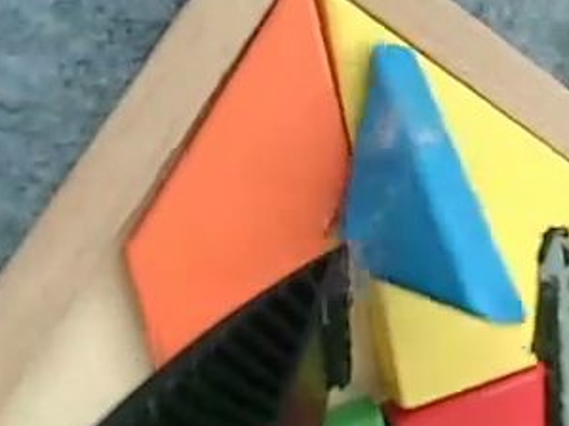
the wooden tray at [58, 232] / the surface at [510, 65] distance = 2.9 inches.
range to the orange parallelogram at [236, 177] = 5.1 inches.
distance from camera to the surface at [267, 204] = 5.2 inches.
